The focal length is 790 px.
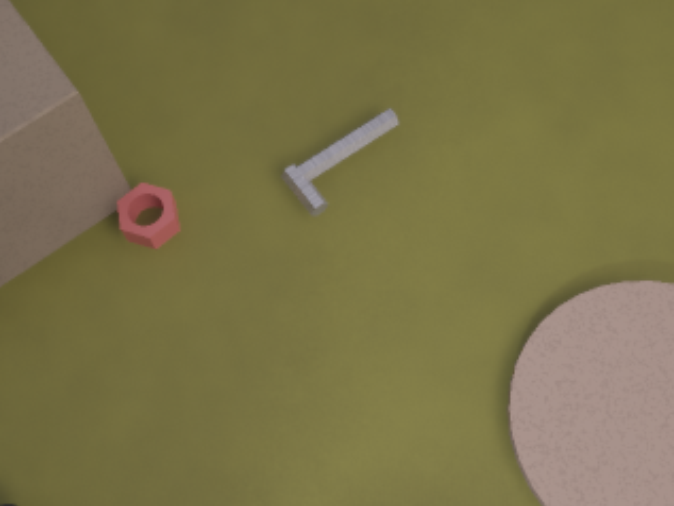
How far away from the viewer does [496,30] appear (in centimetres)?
31.2

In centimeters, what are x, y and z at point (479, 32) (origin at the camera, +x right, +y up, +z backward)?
(5.4, 8.5, -31.2)

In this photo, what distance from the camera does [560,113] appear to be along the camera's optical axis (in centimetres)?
29.6

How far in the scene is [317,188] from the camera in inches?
11.26

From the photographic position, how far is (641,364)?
255 millimetres

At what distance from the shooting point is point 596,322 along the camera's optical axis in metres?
0.260

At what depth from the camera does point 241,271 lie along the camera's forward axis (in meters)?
0.273

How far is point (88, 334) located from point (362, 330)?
9.3 centimetres

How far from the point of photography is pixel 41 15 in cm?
32.0

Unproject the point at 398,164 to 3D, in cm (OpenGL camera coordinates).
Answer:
(2.2, 3.2, -28.9)

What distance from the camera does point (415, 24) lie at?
314 millimetres

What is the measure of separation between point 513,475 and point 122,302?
13.9 centimetres
